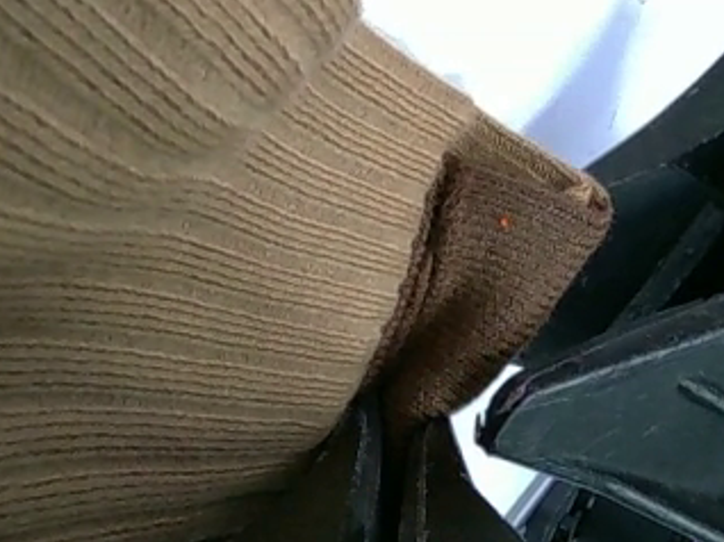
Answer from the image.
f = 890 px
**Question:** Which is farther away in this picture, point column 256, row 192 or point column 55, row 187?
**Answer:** point column 256, row 192

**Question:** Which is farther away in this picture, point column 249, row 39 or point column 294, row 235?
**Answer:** point column 294, row 235

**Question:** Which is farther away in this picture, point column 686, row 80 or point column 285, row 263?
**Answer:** point column 686, row 80

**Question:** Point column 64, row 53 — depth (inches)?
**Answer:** 3.0

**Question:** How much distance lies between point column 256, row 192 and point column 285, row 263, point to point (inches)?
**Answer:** 0.4

